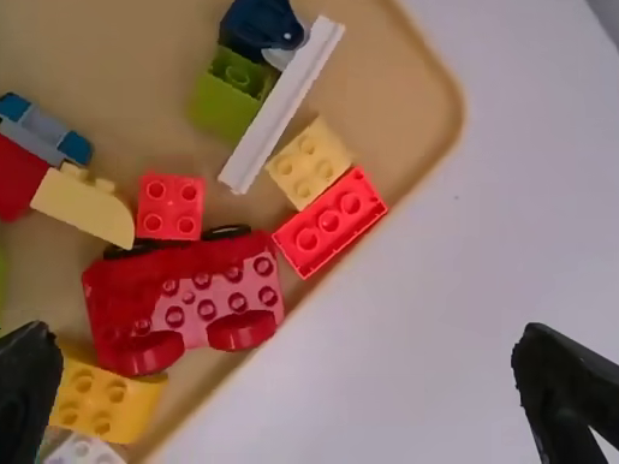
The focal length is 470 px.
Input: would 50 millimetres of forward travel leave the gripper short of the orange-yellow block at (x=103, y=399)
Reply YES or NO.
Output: YES
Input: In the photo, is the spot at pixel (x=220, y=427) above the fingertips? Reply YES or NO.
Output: NO
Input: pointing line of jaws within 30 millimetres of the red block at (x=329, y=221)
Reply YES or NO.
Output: NO
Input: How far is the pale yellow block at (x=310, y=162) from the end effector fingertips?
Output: approx. 164 millimetres
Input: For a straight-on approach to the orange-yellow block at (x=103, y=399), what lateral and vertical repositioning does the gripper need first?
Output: 87 millimetres left and 123 millimetres down
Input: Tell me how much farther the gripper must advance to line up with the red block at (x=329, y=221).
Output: approx. 156 millimetres
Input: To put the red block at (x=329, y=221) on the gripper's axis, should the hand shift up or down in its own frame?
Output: down
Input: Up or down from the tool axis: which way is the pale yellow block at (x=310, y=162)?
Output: down
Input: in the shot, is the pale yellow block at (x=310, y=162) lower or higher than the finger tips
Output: higher
